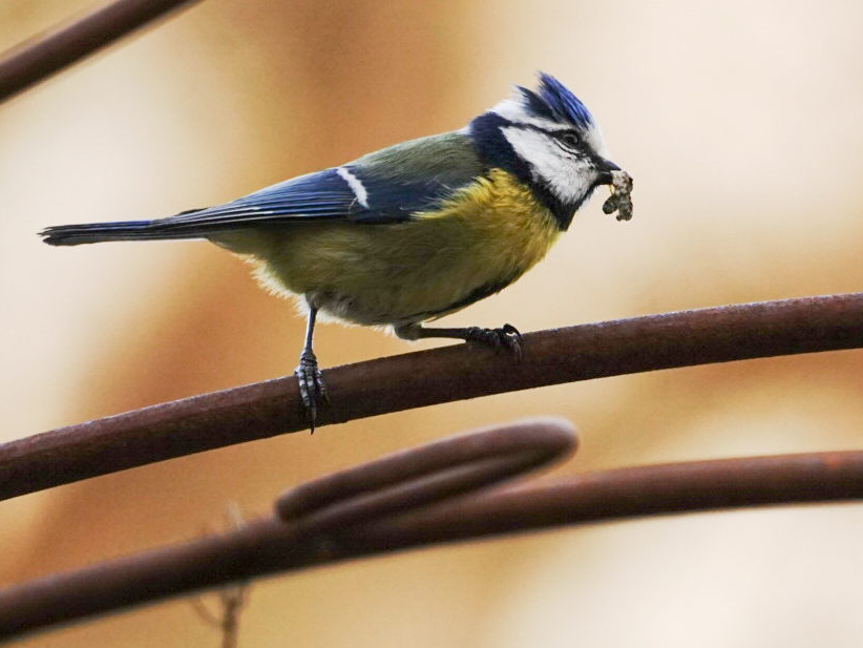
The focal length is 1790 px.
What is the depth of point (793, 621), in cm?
46.1
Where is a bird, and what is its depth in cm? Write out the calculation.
Location: (408, 225)
Edges: (50, 243), (621, 169)
Size in pixels = sqrt((621 - 50)**2 + (243 - 169)**2) = 576 px
Physical size ~ 11.4 cm
Depth = focal length * physical size / size in pixels = 1790 * 11.4 / 576 = 35.4 cm
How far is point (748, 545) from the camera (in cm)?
47.0
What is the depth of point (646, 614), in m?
0.47
